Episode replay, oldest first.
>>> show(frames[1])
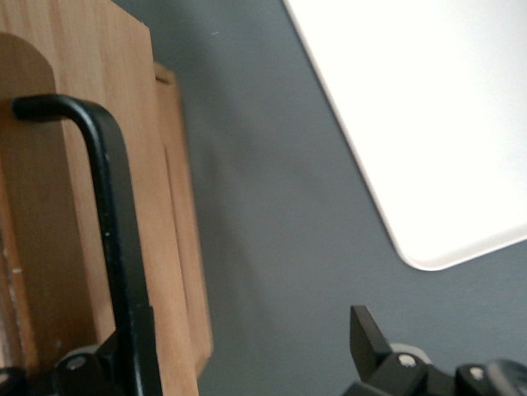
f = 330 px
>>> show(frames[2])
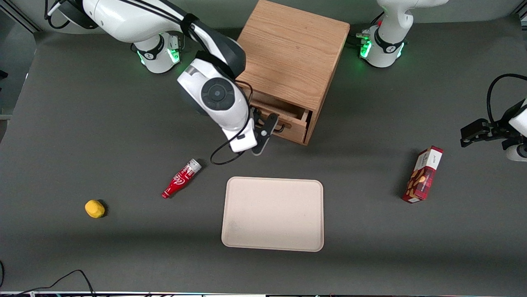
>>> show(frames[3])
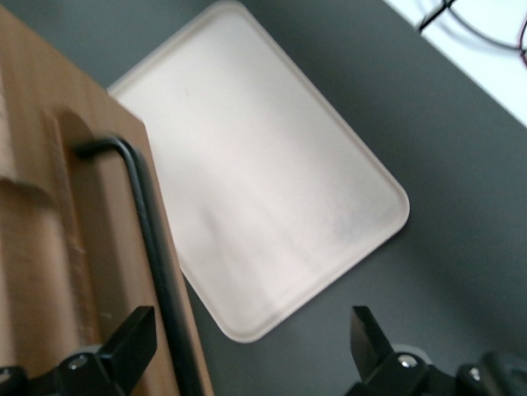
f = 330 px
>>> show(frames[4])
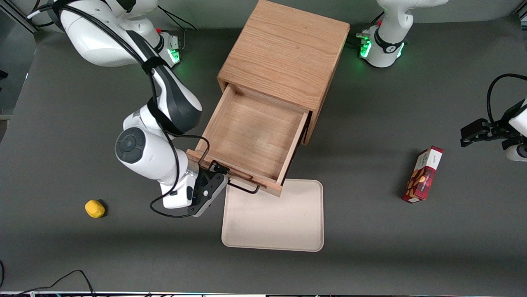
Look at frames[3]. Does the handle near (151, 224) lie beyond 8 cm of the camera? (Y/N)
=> Y
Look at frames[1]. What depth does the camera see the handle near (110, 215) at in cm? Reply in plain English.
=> Close to 11.2 cm.
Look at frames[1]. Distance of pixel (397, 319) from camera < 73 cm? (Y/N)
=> Y
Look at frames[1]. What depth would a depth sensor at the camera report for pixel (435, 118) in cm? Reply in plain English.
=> 34.0 cm, roughly.
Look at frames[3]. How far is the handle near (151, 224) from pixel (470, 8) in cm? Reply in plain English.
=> About 48.2 cm apart.
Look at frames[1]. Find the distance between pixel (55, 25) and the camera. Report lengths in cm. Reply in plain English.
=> It's 14.4 cm away.
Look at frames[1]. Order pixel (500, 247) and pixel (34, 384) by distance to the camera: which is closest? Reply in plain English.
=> Should be pixel (34, 384).
